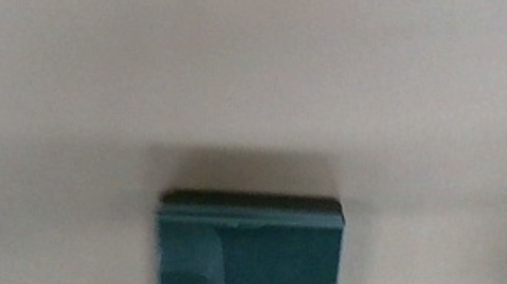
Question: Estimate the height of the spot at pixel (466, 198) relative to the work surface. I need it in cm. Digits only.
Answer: 0.0

